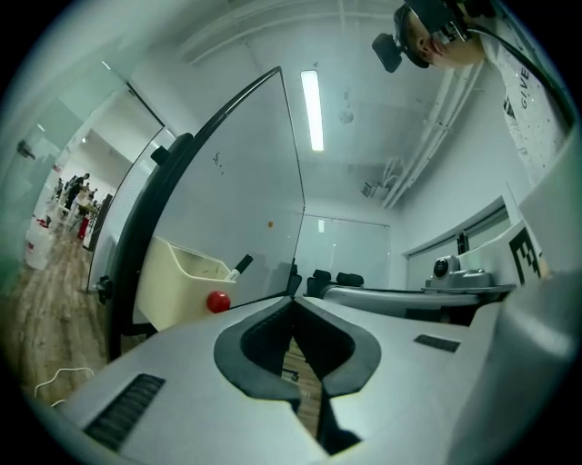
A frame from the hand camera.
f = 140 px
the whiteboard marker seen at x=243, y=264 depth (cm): 25
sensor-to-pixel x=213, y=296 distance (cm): 16
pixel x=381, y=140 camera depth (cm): 214
